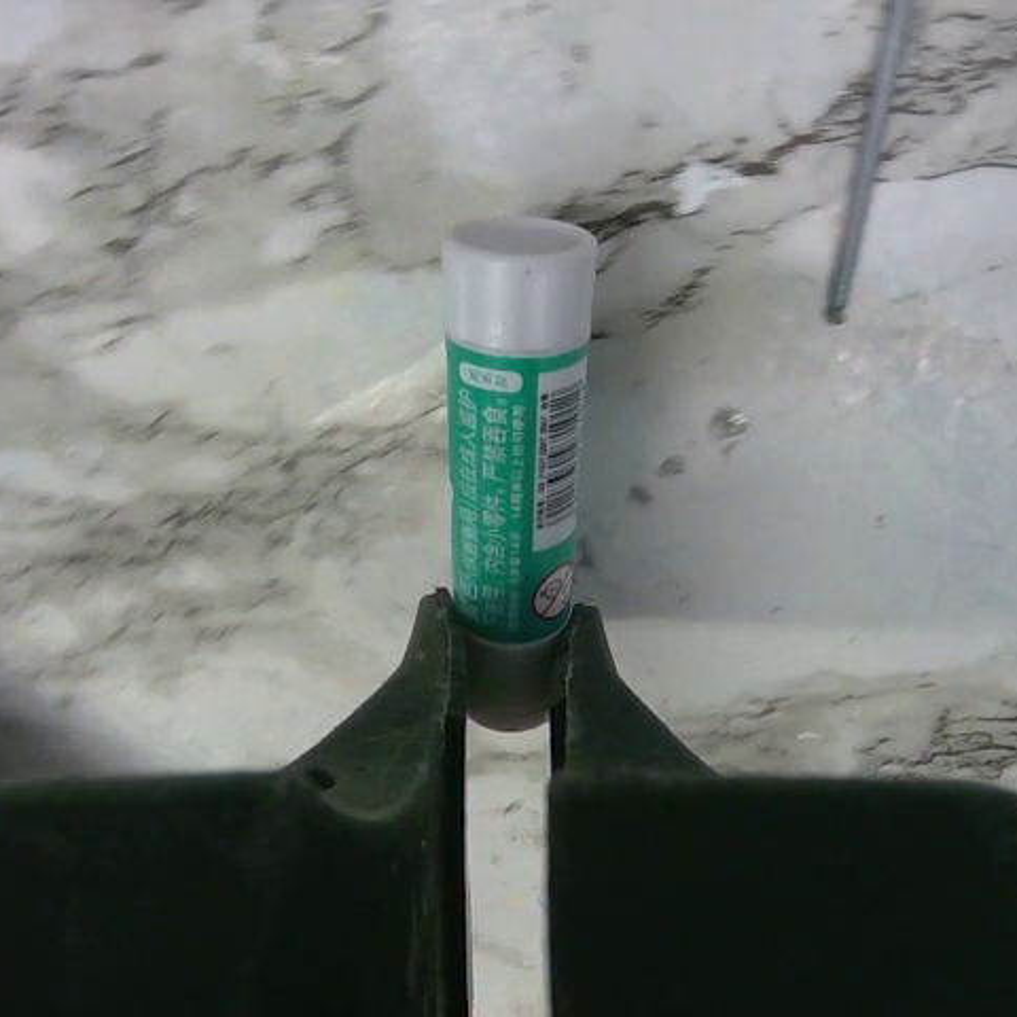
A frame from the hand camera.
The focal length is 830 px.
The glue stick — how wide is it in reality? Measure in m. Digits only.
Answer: 0.017
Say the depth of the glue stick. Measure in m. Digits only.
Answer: 0.097
